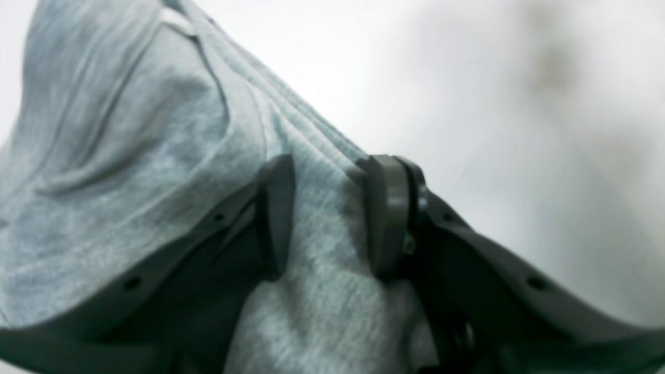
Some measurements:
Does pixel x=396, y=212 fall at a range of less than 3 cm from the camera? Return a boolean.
false
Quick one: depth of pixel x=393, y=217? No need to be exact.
around 8 cm
